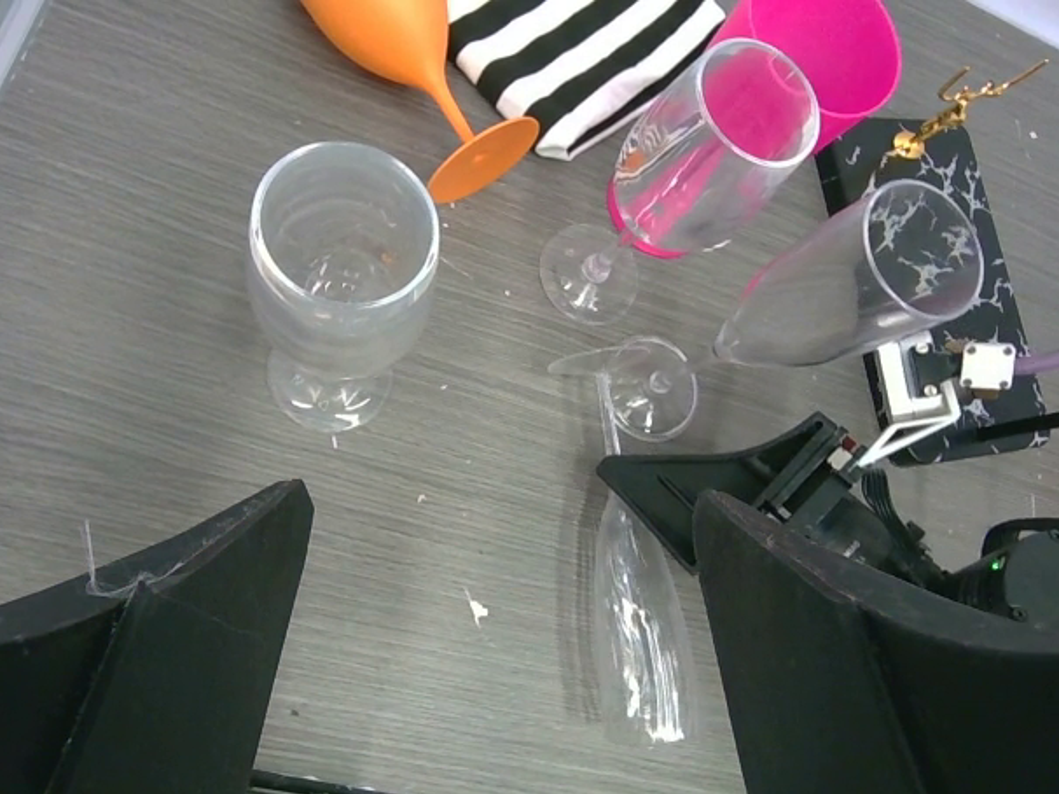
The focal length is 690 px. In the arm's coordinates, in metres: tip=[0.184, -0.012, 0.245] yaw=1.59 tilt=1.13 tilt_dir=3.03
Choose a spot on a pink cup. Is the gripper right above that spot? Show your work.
Pink cup: at (843, 42)
Where the gripper would land: (387, 550)
Offset right in the image: about 0.194 m
Offset up in the image: about 0.241 m
Image right, in the arm's axes = (cos(yaw), sin(yaw)) = (cos(1.59), sin(1.59)) = (-0.019, 1.000)
Image up, in the arm's axes = (-sin(yaw), cos(yaw)) = (-1.000, -0.019)
Move = offset right * image right + offset up * image up = 0.194 * (-0.019, 1.000) + 0.241 * (-1.000, -0.019) = (-0.245, 0.189) m
Goal = tip + move = (0.184, -0.012) + (-0.245, 0.189) = (-0.061, 0.177) m
Distance to move = sqrt((-0.245)^2 + 0.189^2) = 0.309 m
Lined up (within 0.02 m)? 0.309 >= 0.02, so no
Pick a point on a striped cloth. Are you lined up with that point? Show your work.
Striped cloth: at (577, 65)
Where the gripper would land: (387, 550)
Offset right in the image: about 0.108 m
Offset up in the image: about 0.320 m
Image right, in the arm's axes = (cos(yaw), sin(yaw)) = (cos(1.59), sin(1.59)) = (-0.019, 1.000)
Image up, in the arm's axes = (-sin(yaw), cos(yaw)) = (-1.000, -0.019)
Move = offset right * image right + offset up * image up = 0.108 * (-0.019, 1.000) + 0.320 * (-1.000, -0.019) = (-0.322, 0.102) m
Goal = tip + move = (0.184, -0.012) + (-0.322, 0.102) = (-0.138, 0.090) m
Distance to move = sqrt((-0.322)^2 + 0.102^2) = 0.338 m
Lined up (within 0.02 m)? 0.338 >= 0.02, so no
